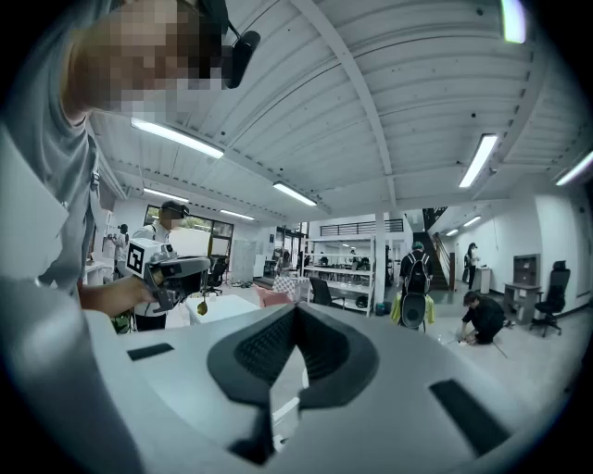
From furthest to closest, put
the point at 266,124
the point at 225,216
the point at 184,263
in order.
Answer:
the point at 225,216, the point at 266,124, the point at 184,263

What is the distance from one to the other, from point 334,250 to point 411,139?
342.1cm

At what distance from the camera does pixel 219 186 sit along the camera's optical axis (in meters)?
2.975

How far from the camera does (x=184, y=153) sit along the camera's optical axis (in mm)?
1779

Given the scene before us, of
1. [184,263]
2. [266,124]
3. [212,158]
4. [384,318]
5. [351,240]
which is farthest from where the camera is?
[351,240]

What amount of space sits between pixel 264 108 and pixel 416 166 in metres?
2.380

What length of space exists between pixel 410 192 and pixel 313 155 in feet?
7.710

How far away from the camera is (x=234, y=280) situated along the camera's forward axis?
15.495 ft

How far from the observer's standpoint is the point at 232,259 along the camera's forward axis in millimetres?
4974

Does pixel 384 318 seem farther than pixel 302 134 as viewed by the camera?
Yes

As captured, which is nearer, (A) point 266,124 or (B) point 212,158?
(A) point 266,124

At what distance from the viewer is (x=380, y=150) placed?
1.481 meters

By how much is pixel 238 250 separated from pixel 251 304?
4.045 m

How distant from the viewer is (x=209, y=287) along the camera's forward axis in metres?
3.158

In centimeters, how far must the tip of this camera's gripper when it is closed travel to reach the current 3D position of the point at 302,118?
182.8

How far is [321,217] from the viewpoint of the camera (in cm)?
431.4

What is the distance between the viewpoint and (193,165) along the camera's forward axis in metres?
2.123

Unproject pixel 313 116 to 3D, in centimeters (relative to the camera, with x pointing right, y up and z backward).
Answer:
(17.3, 128.8, -129.8)

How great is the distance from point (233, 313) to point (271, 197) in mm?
2945

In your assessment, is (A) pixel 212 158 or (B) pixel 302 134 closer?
(B) pixel 302 134

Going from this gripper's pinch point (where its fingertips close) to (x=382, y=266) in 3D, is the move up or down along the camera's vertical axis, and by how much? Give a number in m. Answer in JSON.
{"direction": "down", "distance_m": 0.783}

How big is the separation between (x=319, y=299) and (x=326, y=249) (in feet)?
6.833

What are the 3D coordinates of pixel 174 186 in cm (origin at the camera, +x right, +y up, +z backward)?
(-287.1, 103.9, -253.9)

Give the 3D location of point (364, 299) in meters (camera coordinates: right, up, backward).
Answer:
(1.504, -1.551, -2.807)

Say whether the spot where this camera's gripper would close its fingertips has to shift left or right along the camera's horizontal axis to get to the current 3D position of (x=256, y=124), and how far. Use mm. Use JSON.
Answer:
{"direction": "left", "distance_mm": 506}

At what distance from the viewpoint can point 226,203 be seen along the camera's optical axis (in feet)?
11.636

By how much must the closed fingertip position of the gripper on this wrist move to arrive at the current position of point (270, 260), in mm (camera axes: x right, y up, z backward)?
(-1149, -1160, -5503)
